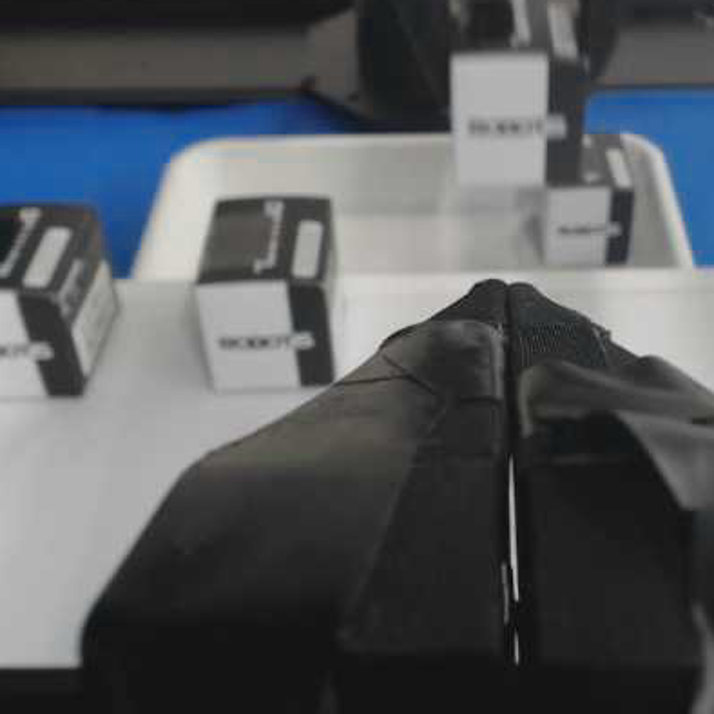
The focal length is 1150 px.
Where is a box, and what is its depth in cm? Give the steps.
Pixel: (42, 292)
Edges: (43, 203), (43, 395)
Apparent span = 395 - 203 = 192 px
True span ≈ 7.7 cm
Depth = focal length · true span / apparent span = 1150 · 7.7 / 192 = 46.1 cm
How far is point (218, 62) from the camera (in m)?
0.830
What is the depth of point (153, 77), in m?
0.808
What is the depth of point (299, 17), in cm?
90.2
